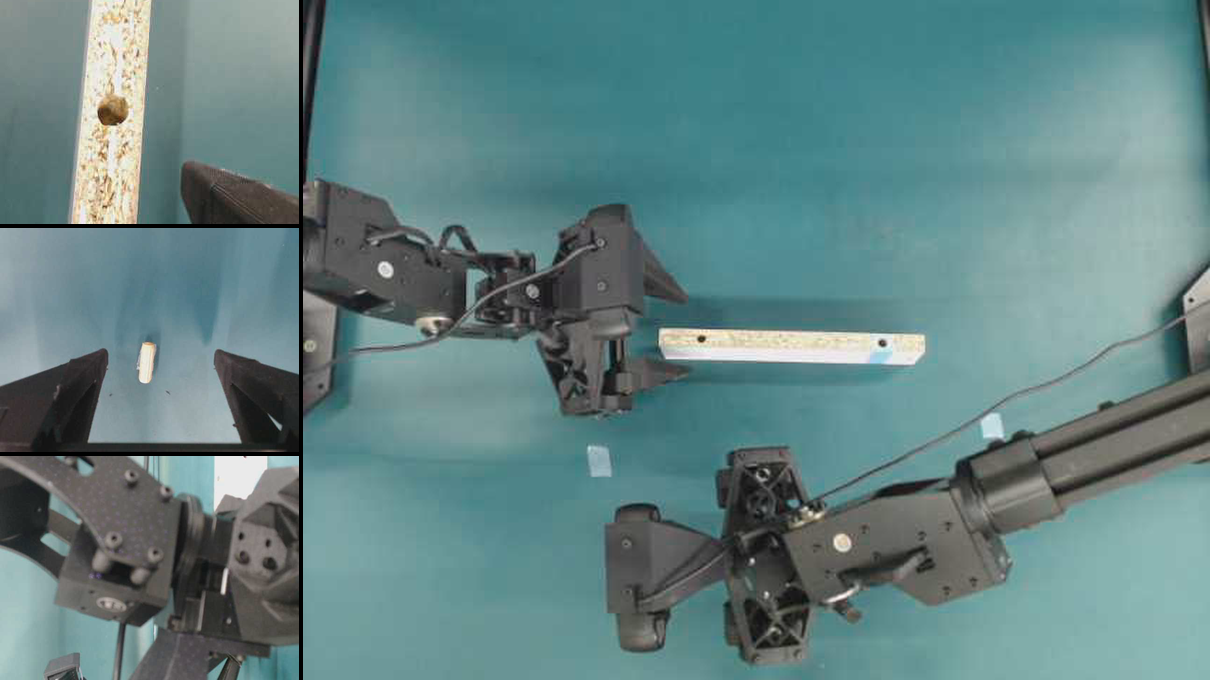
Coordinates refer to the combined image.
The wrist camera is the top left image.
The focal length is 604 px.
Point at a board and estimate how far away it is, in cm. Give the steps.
Position in the image: (116, 87)
Endpoints: (82, 91), (144, 98)
Size in pixels = √((144 - 82)² + (98 - 91)²) = 62 px
Real size ≈ 1.5 cm
Depth = focal length · real size / size in pixels = 604 · 1.5 / 62 = 14.6 cm
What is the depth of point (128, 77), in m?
0.149
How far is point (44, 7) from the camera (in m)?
0.207
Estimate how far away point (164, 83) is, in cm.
20.4
